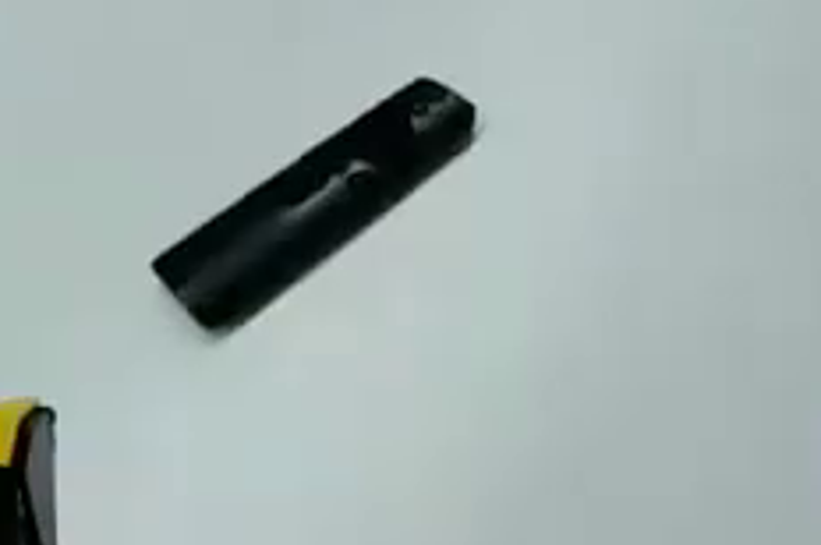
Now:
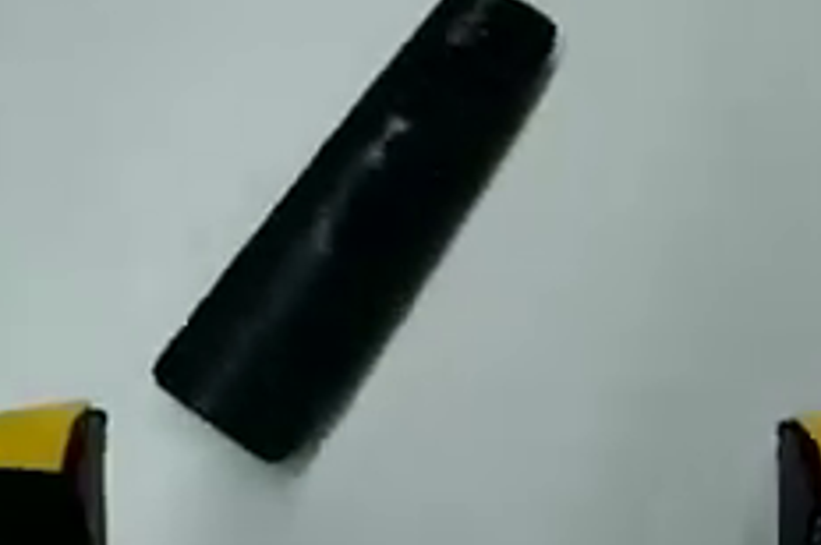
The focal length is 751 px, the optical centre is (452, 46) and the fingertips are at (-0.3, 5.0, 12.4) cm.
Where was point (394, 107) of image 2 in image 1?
[357, 156]
